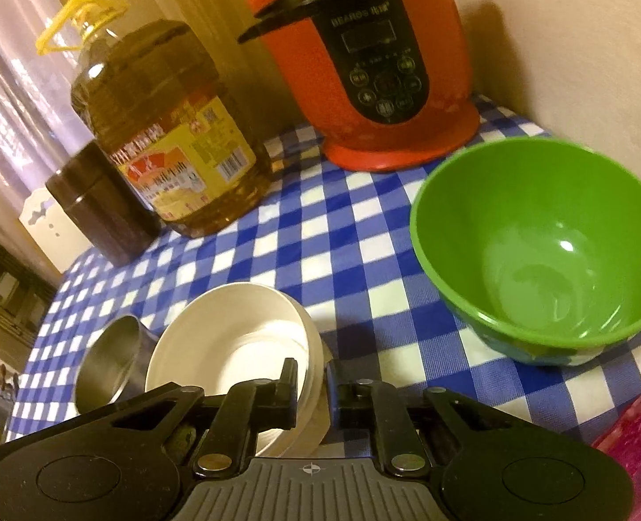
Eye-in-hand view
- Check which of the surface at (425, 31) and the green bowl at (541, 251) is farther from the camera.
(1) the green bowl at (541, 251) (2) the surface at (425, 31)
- 2
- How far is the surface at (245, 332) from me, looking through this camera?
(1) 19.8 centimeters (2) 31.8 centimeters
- 1
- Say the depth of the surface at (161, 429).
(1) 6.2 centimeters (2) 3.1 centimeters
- 1
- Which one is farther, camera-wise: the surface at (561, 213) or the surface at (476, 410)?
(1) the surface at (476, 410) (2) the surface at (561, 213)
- 2
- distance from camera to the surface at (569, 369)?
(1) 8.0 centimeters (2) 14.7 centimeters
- 2
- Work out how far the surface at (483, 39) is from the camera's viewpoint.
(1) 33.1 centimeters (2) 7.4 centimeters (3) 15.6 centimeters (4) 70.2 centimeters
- 1
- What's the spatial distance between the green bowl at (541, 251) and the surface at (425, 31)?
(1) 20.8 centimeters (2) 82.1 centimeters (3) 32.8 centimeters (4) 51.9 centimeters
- 1
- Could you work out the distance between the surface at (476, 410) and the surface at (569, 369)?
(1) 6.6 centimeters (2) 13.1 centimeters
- 2
